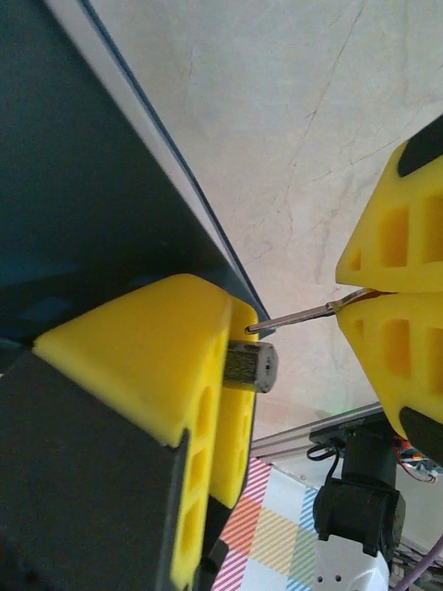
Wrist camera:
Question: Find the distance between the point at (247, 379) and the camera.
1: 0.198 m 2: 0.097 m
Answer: 2

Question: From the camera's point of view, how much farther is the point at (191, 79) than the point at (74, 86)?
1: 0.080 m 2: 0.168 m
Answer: 2

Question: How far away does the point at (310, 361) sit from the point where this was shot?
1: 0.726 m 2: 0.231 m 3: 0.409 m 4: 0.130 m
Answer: 3

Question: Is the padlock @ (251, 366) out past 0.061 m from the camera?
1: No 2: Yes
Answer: 2

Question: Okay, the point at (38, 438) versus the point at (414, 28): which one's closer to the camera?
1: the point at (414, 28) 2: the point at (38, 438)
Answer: 2

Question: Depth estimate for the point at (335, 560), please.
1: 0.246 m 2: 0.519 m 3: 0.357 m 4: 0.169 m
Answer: 3

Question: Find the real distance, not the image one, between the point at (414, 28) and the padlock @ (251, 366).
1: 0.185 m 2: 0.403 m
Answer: 1

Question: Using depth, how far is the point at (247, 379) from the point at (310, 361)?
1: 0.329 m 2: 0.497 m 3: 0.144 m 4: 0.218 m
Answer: 1

